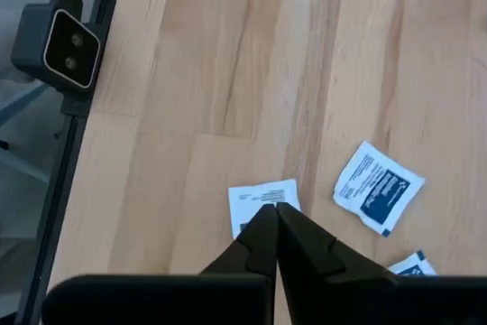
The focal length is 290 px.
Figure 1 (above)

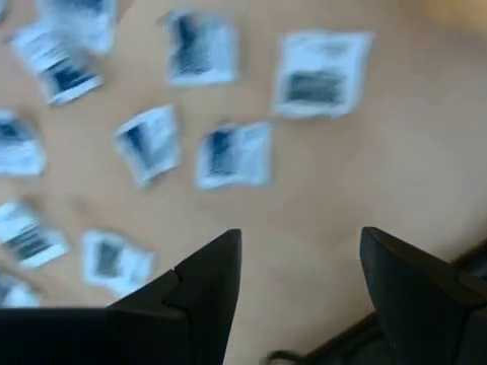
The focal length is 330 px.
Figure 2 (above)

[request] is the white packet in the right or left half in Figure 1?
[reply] right
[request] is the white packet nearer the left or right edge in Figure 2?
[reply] right
